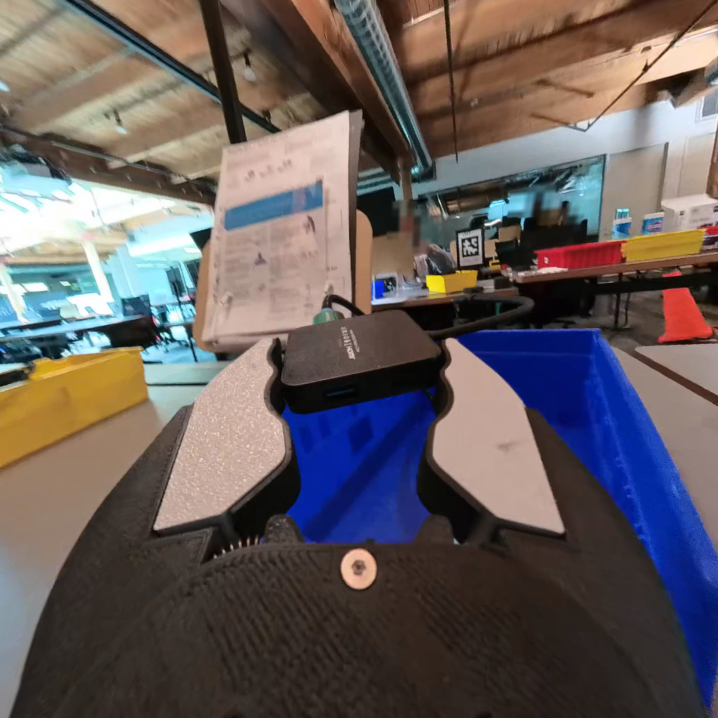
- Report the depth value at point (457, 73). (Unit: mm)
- Its depth is about 4293 mm.
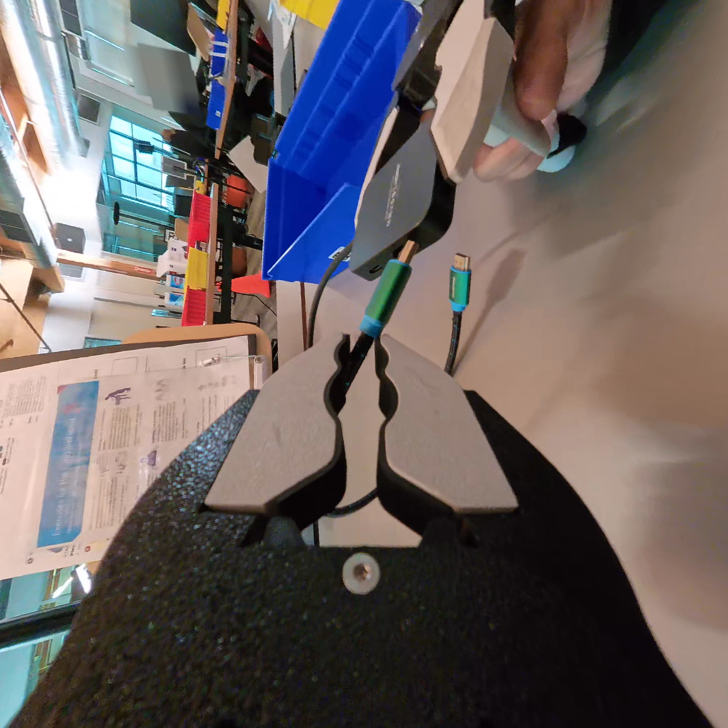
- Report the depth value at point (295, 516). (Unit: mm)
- Its depth is about 67 mm.
